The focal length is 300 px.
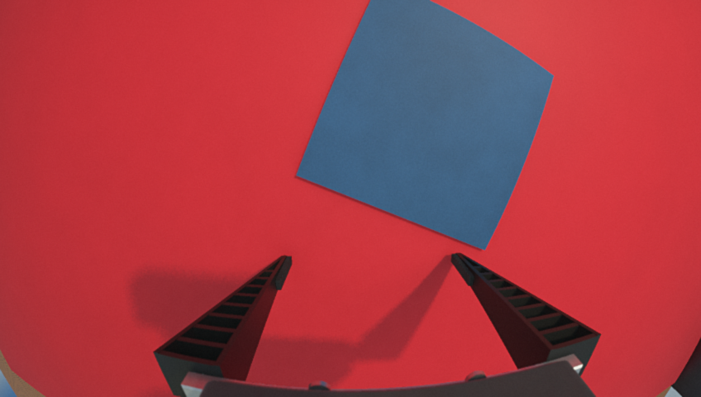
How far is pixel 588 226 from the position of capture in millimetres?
145

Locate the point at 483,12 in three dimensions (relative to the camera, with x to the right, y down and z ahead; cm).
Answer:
(6.7, -9.4, 11.9)

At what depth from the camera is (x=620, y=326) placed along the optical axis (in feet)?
0.551

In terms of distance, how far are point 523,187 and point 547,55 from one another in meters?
0.075

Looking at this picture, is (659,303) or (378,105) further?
(659,303)

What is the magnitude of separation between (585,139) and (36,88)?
1.198ft

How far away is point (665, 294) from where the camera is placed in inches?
6.57

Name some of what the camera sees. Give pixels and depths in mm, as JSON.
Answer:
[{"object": "tile", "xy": [428, 119], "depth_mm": 128}]

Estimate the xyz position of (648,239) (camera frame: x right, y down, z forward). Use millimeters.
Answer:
(239, 33, 151)

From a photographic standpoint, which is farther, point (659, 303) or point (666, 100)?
point (659, 303)

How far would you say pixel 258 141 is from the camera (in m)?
0.131

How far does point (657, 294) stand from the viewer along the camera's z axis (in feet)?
0.542

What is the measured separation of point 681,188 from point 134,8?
427mm

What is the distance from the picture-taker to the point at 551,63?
0.125m

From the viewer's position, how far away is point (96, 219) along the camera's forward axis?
13.6 centimetres

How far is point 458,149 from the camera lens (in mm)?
131

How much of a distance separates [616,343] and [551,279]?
149 millimetres
